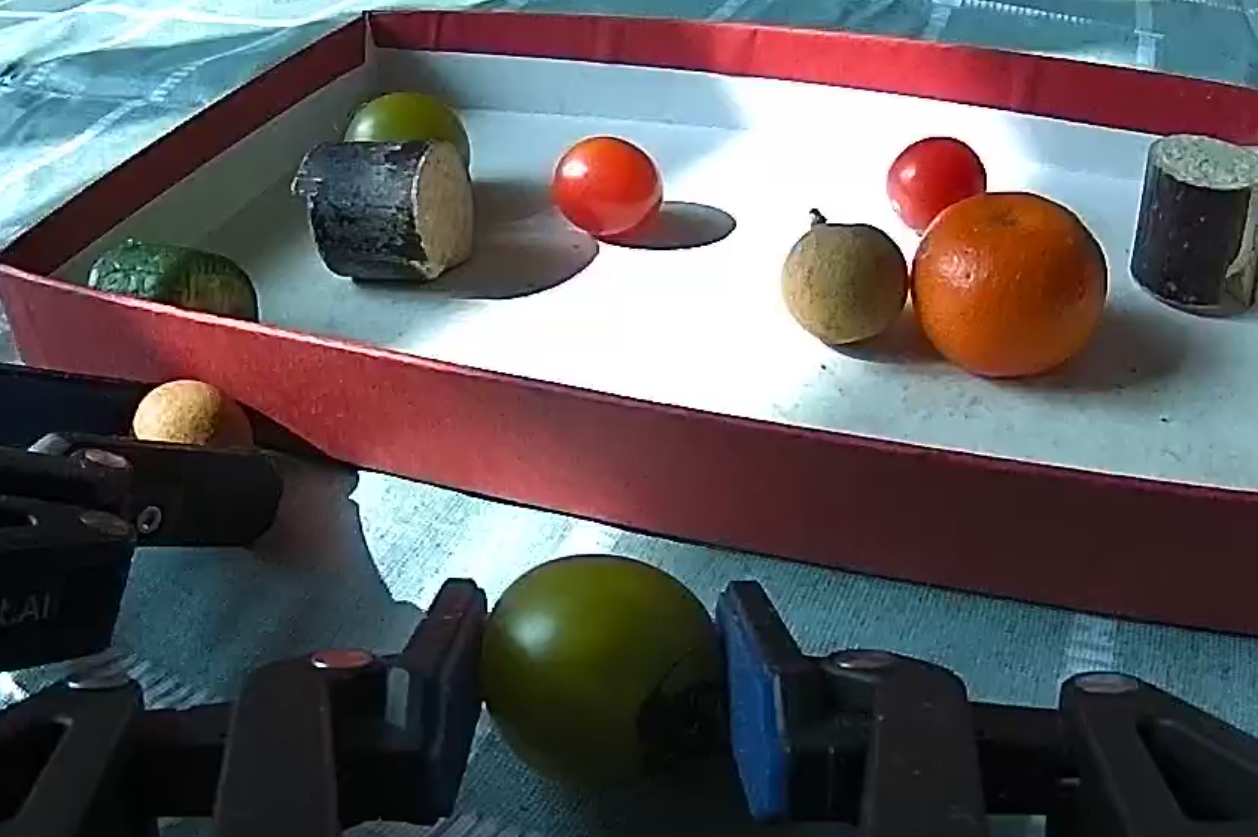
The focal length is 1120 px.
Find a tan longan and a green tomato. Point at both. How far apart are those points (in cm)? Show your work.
Tan longan: pixel (845, 282), depth ≈ 23.3 cm
Green tomato: pixel (598, 664), depth ≈ 12.6 cm
Gap in the image plane ≈ 7.3 cm
Depth gap = 23.3 - 12.6 = 10.7 cm
Total distance = √(gap in the image plane² + depth gap²) = √(7.3² + 10.7²) = 13.0 cm
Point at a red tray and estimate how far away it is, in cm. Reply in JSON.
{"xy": [911, 504], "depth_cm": 17.2}
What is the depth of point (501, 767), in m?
0.156
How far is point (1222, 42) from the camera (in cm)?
43.1
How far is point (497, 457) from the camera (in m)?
0.199
